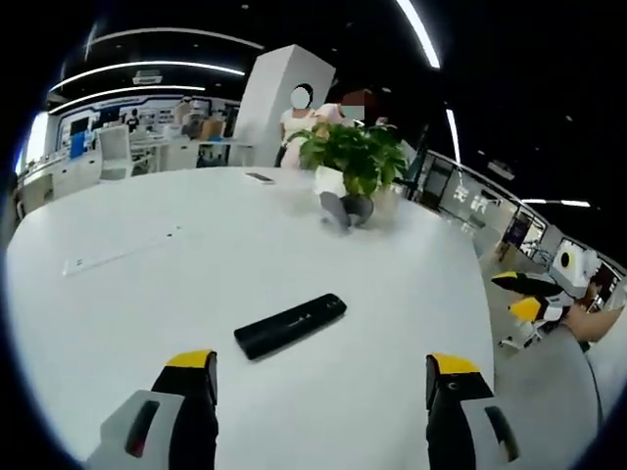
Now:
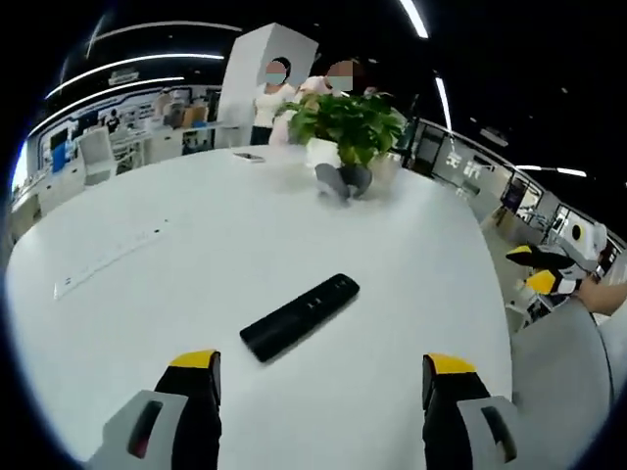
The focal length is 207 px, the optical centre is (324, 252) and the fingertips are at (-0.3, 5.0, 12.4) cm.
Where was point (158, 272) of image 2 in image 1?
[165, 272]
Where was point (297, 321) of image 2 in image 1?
[285, 330]
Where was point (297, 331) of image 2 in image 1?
[285, 338]
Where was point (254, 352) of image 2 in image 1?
[245, 352]
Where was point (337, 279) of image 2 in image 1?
[328, 299]
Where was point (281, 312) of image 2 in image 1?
[271, 321]
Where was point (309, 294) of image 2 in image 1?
[299, 308]
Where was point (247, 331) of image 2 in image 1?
[241, 331]
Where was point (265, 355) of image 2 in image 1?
[255, 356]
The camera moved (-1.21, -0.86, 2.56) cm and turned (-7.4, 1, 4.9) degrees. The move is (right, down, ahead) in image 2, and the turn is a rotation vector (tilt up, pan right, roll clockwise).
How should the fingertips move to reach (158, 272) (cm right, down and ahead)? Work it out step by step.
In image 1: (165, 272)
Lens distortion: too large to triangulate
Depth: about 20.7 cm
Right of the camera: about -21.9 cm
Down from the camera: about 2.6 cm
Offset = (right, down, depth) - fingertips = (-21.9, 2.6, 20.7) - (-0.3, 5.0, 12.4) = (-21.6, -2.4, 8.3) cm
Between the fingers? no
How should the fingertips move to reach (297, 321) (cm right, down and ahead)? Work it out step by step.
In image 1: (285, 330)
Lens distortion: too large to triangulate
Depth: about 19.8 cm
Right of the camera: about -2.7 cm
Down from the camera: about 6.8 cm
Offset = (right, down, depth) - fingertips = (-2.7, 6.8, 19.8) - (-0.3, 5.0, 12.4) = (-2.4, 1.8, 7.4) cm
Between the fingers? no
